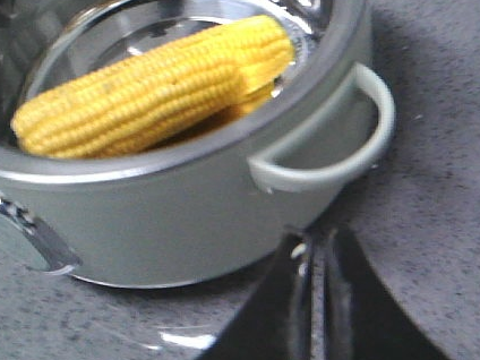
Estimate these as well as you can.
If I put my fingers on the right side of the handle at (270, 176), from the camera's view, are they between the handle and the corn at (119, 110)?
no
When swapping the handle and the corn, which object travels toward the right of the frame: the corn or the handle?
the corn
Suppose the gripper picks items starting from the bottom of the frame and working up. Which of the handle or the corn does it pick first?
the handle
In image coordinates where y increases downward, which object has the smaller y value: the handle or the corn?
the corn
